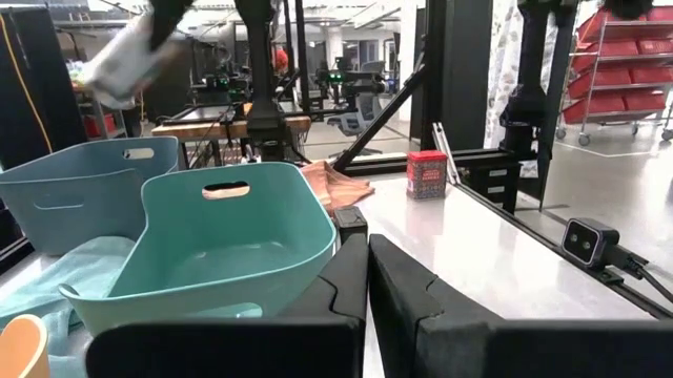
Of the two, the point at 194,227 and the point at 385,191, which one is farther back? The point at 385,191, I'd say.
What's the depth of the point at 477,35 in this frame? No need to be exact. Its depth is about 2886 millimeters.
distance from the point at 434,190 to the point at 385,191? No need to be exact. I get 97 millimeters.
